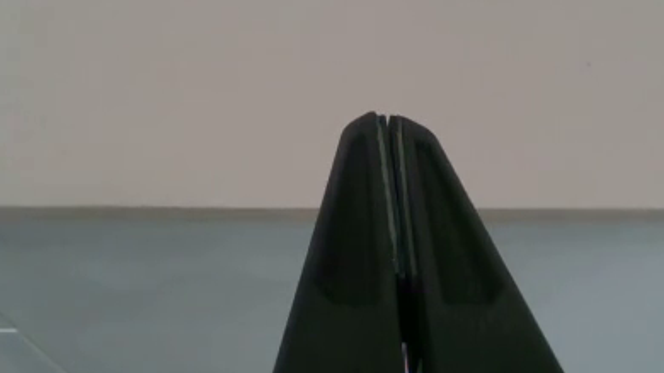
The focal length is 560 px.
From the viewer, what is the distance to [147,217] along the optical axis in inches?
14.78

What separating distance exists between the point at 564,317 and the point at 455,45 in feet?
0.812

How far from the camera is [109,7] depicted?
49.4cm

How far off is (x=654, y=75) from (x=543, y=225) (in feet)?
0.565

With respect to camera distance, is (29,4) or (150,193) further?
(29,4)

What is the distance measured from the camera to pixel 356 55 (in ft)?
1.491

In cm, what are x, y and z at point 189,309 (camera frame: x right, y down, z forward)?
(-13.0, 11.2, 52.2)

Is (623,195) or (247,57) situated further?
(247,57)

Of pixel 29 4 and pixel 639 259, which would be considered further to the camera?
pixel 29 4

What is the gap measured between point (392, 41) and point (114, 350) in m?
0.444

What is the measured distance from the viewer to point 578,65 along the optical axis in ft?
1.447

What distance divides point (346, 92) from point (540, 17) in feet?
0.654

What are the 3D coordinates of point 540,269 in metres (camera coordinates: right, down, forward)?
(0.153, 0.061, 0.407)

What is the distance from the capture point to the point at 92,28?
0.475m

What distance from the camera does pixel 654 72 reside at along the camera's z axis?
1.412 ft

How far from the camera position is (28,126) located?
16.01 inches

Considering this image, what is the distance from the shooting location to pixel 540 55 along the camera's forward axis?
451 millimetres
